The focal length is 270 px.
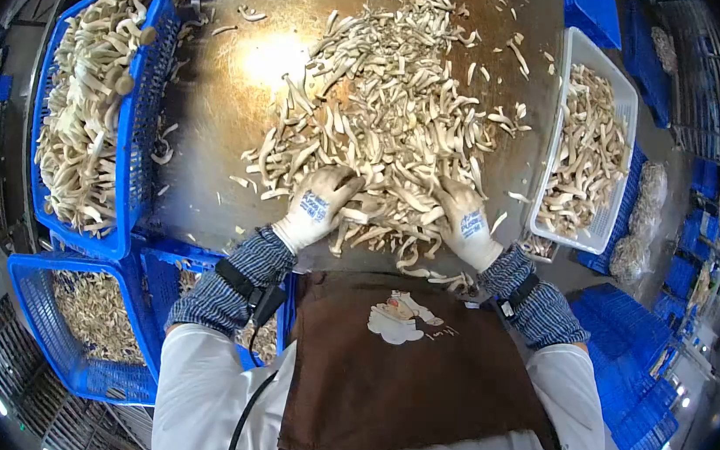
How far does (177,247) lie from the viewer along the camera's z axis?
56.6 centimetres

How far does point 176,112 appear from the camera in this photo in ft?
1.43

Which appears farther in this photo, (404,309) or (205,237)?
(205,237)

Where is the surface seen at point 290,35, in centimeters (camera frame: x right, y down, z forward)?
(-13.5, -36.8, 41.3)

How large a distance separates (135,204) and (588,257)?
7.720 ft

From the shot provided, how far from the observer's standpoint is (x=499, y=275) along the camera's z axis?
0.40 m

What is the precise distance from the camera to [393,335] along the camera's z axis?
0.994 feet

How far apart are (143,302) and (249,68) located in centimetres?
62.1

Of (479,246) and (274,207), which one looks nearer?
(479,246)

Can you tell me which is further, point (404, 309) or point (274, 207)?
point (274, 207)

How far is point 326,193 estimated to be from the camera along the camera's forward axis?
41.2 centimetres

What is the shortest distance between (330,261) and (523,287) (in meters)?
0.39

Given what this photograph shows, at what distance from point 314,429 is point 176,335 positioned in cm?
22.8

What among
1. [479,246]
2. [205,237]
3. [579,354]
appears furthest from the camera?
[205,237]

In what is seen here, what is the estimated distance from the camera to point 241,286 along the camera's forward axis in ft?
1.20

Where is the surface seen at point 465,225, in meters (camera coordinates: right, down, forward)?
(0.174, 0.001, 0.418)

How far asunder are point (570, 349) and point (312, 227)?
45.5 cm

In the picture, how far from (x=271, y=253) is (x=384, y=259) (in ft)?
0.85

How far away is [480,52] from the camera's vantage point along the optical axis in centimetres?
43.9

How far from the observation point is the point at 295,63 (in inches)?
17.04

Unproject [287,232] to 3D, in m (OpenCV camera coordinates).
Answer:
(-0.118, 0.013, 0.426)

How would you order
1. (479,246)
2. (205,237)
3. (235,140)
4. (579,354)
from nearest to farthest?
(579,354), (479,246), (235,140), (205,237)

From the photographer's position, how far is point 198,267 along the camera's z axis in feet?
1.71
